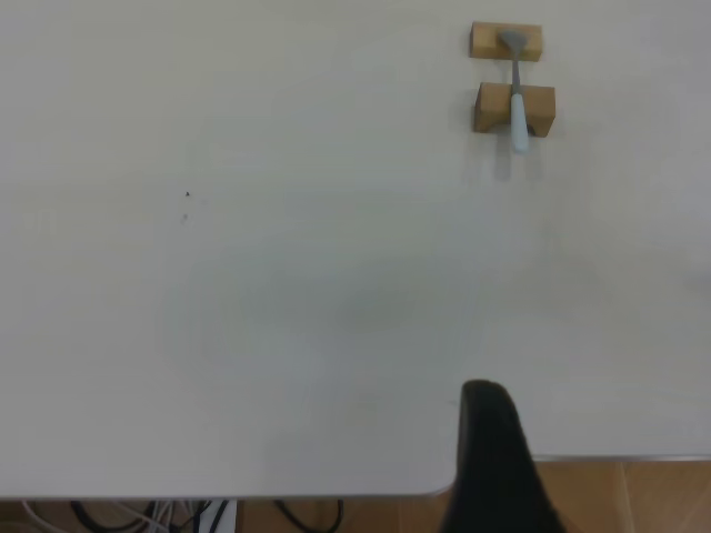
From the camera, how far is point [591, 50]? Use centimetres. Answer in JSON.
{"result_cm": 61.7}
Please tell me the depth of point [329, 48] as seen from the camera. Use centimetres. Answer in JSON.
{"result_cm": 61.4}
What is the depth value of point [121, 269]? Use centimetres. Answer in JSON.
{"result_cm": 51.2}
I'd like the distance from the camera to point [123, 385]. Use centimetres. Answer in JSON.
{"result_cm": 47.3}
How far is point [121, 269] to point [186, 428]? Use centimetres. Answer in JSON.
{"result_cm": 13.4}
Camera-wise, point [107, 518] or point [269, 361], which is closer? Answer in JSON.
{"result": "point [269, 361]"}
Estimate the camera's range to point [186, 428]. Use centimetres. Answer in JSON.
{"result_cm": 46.1}
